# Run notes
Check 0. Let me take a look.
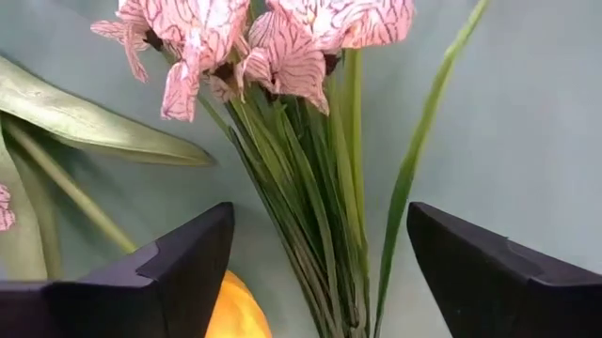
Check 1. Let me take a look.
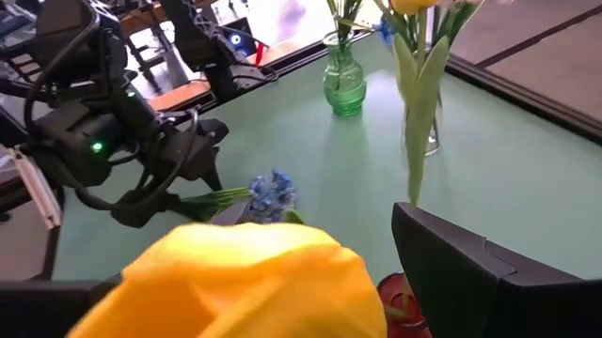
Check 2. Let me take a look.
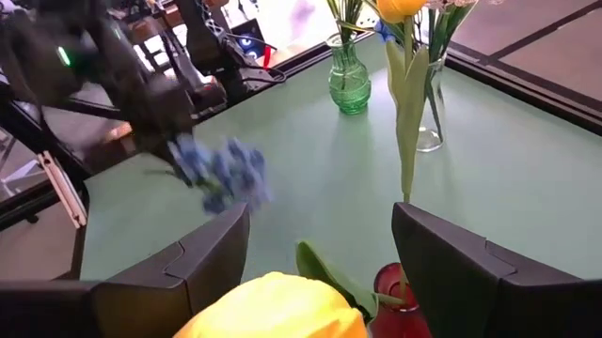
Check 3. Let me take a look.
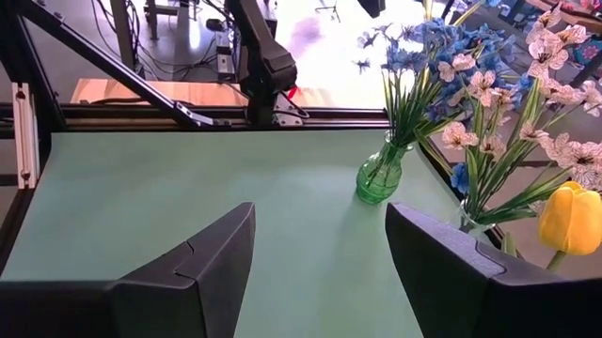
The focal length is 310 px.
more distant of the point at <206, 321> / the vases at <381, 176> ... the vases at <381, 176>
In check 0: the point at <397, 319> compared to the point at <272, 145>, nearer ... the point at <272, 145>
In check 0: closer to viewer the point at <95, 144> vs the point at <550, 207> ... the point at <95, 144>
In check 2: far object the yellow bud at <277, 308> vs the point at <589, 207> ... the point at <589, 207>
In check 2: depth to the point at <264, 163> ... 20.9 in
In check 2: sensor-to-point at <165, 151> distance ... 14.4 in
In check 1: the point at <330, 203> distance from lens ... 16.7 in
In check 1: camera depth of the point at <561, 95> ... 64.8 in
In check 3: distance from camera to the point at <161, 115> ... 22.9 in
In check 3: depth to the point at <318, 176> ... 22.7 in
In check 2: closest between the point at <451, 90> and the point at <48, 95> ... the point at <48, 95>
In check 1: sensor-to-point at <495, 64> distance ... 77.2 in
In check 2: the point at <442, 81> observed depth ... 21.8 in
